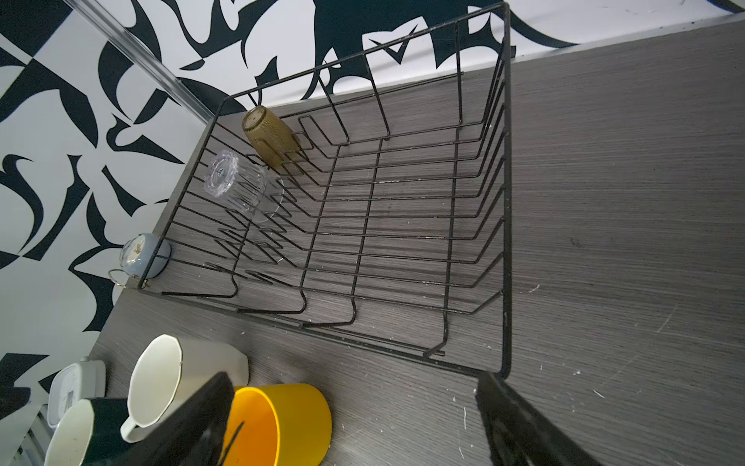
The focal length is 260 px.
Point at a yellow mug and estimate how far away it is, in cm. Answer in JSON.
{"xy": [280, 416], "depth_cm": 22.7}
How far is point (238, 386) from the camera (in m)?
0.337
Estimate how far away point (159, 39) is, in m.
0.588
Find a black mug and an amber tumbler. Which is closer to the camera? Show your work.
Black mug: pixel (99, 423), depth ~ 30.4 cm
Amber tumbler: pixel (267, 131), depth ~ 42.2 cm
Comparison: 30.4 < 42.2
Answer: black mug
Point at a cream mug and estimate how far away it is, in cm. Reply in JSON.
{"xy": [184, 369], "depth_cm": 27.8}
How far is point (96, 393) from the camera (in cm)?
46.7
